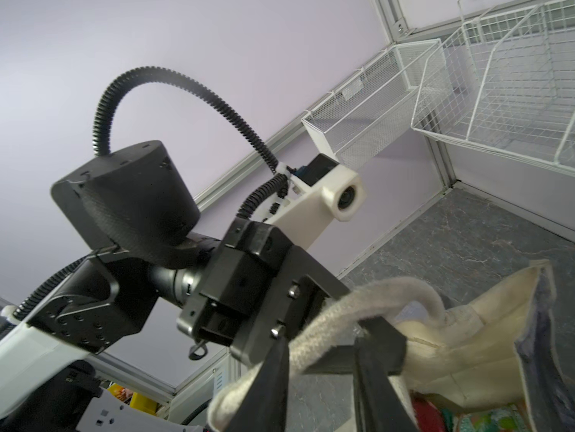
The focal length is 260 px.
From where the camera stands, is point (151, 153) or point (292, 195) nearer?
point (151, 153)

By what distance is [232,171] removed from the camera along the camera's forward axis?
23.11 inches

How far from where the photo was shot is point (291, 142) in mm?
597

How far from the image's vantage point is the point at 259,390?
0.233 feet

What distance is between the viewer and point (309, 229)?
0.644 ft

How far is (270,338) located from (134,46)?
0.559 meters

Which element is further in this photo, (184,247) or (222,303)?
(184,247)

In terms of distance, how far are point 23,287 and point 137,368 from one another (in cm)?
32.6

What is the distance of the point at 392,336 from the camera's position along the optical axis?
0.124 meters

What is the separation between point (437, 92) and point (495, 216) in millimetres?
306

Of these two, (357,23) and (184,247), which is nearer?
(184,247)

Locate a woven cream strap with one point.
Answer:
[386, 295]

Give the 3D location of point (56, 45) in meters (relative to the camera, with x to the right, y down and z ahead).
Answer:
(-0.386, -0.270, 0.480)

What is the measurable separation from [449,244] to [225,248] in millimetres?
593

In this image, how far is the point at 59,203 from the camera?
17.7 cm

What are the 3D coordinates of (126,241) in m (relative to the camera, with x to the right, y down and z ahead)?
(-0.097, 0.014, 0.173)

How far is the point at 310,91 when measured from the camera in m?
0.565

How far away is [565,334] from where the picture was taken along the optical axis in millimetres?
349
